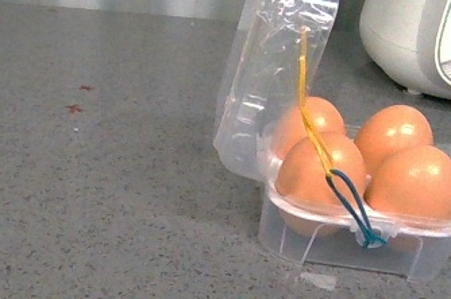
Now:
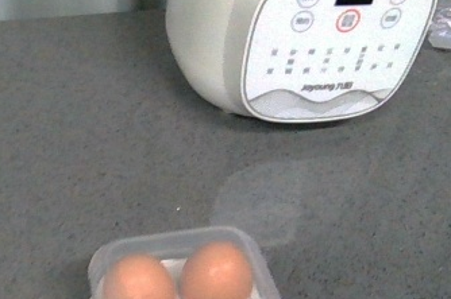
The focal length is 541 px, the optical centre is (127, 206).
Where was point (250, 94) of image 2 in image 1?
[444, 56]
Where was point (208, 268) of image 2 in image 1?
[388, 128]
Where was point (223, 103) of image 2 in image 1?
[411, 76]
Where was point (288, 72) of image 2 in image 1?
out of view
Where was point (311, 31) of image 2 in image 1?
out of view
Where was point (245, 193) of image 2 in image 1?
hidden
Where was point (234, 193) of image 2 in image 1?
hidden
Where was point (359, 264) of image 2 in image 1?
out of view
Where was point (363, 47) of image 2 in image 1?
out of view
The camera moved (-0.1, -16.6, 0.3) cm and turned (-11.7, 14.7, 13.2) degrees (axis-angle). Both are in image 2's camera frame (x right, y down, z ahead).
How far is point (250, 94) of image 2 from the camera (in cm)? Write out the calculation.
In image 1: (444, 56)
Lens distortion: small
With the camera's turn undone = (444, 56) rotated by (11.7, -14.7, -13.2) degrees = (246, -103)
Disparity in y = -103 - 94 = -197 px
Pixels from centre = -103 - 206 = -309 px
Depth = (focal length · move down - pixels from centre · move ahead) / disparity = (541 · (-16.6) - (-309) · 0.3) / (-197) = (-8980.6 - (-92.7)) / (-197) = -8887.9 / (-197) = 45.1 cm
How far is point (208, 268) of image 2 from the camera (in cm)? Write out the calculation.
In image 1: (388, 128)
Lens distortion: small
With the camera's turn undone = (388, 128) rotated by (11.7, -14.7, -13.2) degrees = (208, -20)
Disparity in y = -20 - 268 = -288 px
Pixels from centre = -20 - 206 = -226 px
Depth = (focal length · move down - pixels from centre · move ahead) / disparity = (541 · (-16.6) - (-226) · 0.3) / (-288) = (-8980.6 - (-67.8)) / (-288) = -8912.8 / (-288) = 30.9 cm
